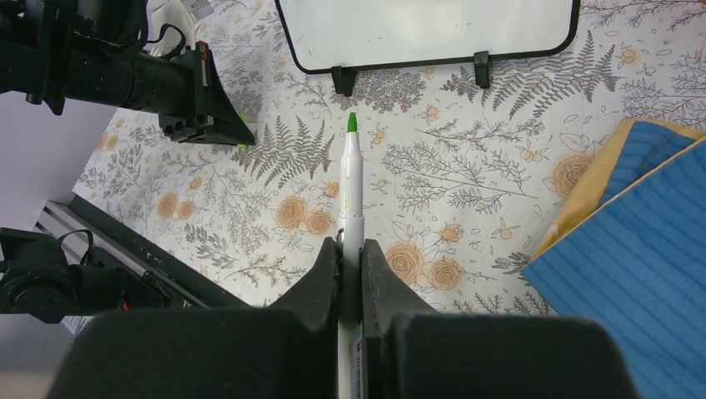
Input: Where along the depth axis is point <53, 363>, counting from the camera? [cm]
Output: roughly 50.8 cm
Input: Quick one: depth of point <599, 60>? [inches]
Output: roughly 12.8 in
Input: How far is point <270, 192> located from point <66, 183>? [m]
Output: roughly 0.491 m
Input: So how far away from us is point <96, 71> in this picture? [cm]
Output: roughly 30.6 cm
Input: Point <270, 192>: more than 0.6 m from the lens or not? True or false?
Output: false
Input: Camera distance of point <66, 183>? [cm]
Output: roughly 66.3 cm
